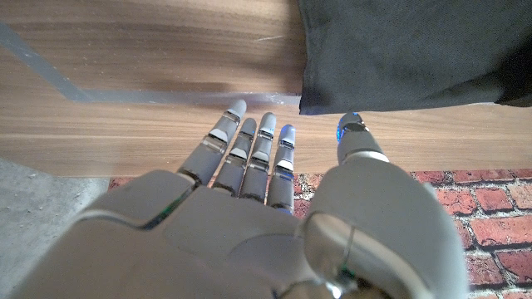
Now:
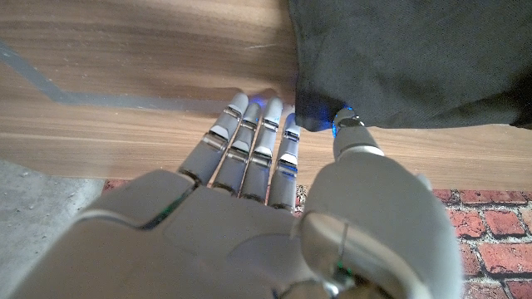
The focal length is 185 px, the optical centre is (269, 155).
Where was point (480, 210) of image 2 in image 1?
[471, 188]
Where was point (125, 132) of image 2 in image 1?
[135, 128]
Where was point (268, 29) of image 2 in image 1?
[276, 22]
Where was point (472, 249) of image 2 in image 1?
[464, 225]
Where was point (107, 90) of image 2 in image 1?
[121, 86]
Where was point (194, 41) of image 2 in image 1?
[208, 35]
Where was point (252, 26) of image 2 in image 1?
[262, 19]
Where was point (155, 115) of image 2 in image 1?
[165, 109]
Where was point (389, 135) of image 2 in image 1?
[385, 119]
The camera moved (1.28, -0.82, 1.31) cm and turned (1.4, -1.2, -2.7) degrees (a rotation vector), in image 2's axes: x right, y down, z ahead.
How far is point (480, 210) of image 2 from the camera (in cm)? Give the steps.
Match in image 1: (471, 188)
Lens distortion: small
Corrected for the turn = (471, 188) rotated by (-1.4, 1.2, 2.7) degrees = (479, 203)
Disparity in y = 203 - 210 = -7 px, too small to triangulate
Depth ≈ 44.7 cm
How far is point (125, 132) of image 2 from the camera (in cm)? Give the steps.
Match in image 1: (135, 128)
Lens distortion: small
Corrected for the turn = (135, 128) rotated by (-1.4, 1.2, 2.7) degrees = (143, 127)
Disparity in x = 143 - 125 = 18 px
Pixels from centre = 143 - 269 = -126 px
Depth = (focal length · move right - pixels from centre · move ahead) / disparity = (185 · 1.28 - (-126) · 1.31) / 18 = (236.8 - (-165.06)) / 18 = 401.86 / 18 = 22.3 cm
